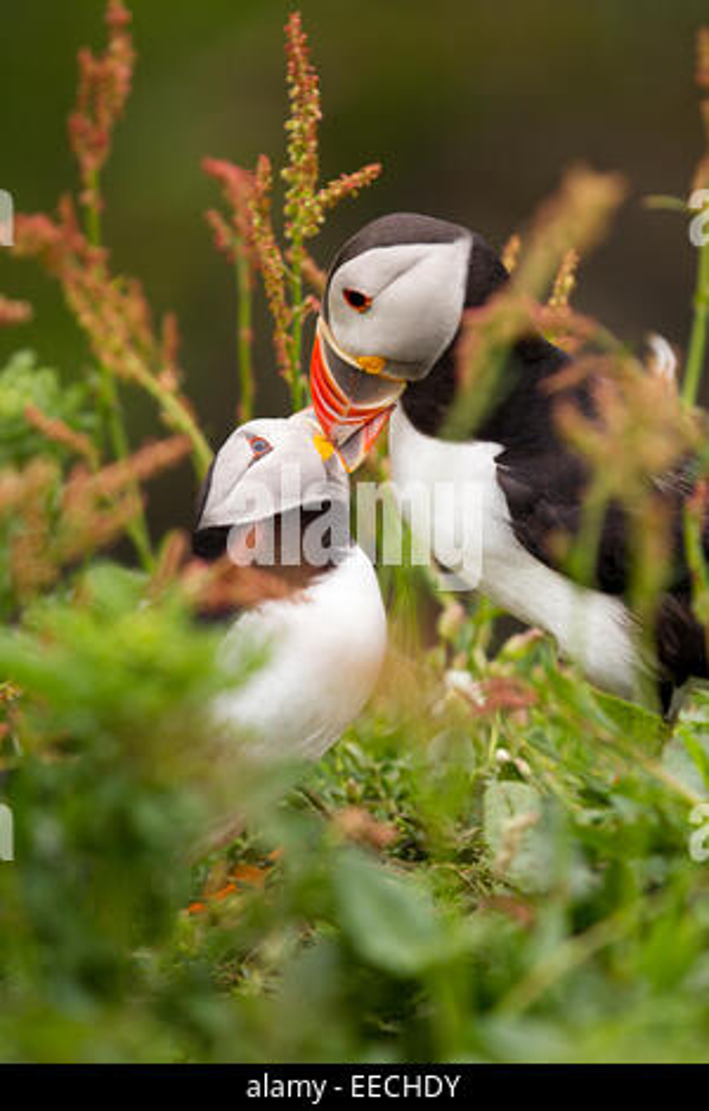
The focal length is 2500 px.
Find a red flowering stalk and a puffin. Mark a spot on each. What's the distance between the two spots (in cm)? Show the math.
Red flowering stalk: at (298, 225), depth ≈ 93.8 cm
Puffin: at (313, 575), depth ≈ 89.4 cm
Offset in the image plane ≈ 13.1 cm
Depth offset = 93.8 − 89.4 = 4.4 cm
Total distance = √(offset in the image plane² + depth offset²) = √(13.1² + 4.4²) = 13.8 cm
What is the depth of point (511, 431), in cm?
100.1
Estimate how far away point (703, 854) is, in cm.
80.2
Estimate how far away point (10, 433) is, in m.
1.117
